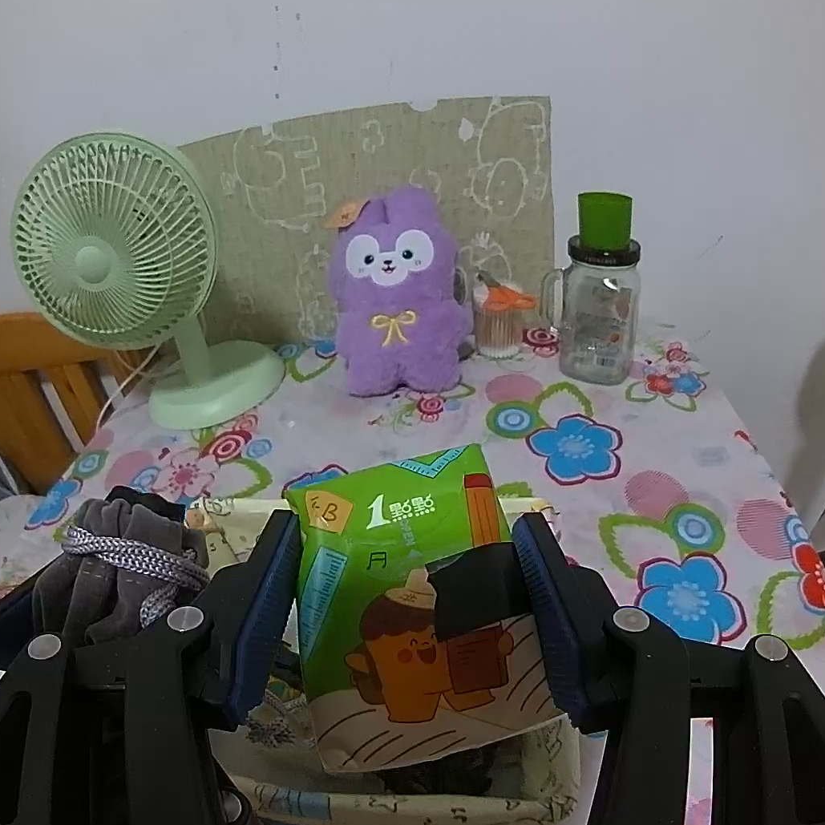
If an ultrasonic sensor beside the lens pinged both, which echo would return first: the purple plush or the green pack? the green pack
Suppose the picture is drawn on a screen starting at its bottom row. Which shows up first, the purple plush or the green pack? the green pack
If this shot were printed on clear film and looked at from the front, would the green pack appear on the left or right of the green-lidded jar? left
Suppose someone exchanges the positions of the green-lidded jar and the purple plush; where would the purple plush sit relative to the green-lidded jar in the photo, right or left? right
